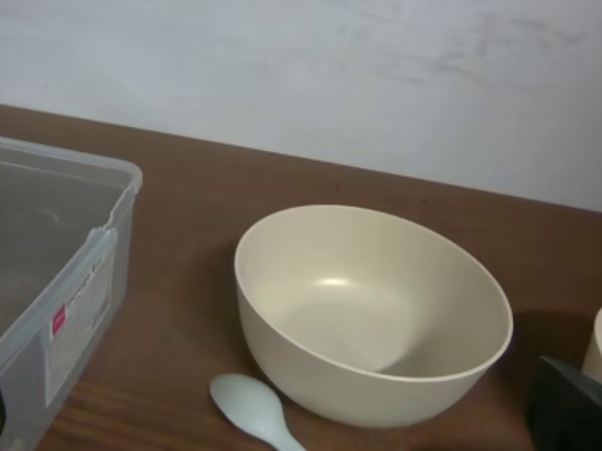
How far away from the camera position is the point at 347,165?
2.104 feet

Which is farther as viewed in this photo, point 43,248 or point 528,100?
point 528,100

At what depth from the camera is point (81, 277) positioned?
0.790 feet

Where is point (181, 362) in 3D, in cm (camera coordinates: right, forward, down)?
(-7.5, 32.1, 8.6)

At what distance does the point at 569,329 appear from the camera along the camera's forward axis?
17.16 inches

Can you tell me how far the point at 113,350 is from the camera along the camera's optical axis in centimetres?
31.9

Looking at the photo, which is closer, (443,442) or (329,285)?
(443,442)

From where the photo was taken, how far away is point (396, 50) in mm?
569

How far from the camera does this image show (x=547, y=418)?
94 millimetres

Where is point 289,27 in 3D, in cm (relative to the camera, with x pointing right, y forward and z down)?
(-1.3, 56.2, -21.9)

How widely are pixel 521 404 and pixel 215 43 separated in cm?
46.0

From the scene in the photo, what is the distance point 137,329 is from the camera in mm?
338

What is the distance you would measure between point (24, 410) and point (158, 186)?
0.316m

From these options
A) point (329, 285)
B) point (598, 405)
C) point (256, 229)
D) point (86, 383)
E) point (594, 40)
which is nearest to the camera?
point (598, 405)

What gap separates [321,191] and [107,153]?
0.244 metres

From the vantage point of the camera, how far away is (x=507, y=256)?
52.0 cm

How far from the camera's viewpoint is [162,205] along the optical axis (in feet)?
1.582

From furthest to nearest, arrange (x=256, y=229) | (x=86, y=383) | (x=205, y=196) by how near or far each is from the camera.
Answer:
(x=205, y=196), (x=256, y=229), (x=86, y=383)

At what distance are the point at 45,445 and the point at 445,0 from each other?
1.741ft

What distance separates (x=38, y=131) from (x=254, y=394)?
446 mm

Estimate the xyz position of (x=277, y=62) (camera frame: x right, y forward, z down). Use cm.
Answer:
(-2.8, 58.2, -18.7)

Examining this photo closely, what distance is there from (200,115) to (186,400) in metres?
0.404

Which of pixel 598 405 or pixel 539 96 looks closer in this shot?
pixel 598 405
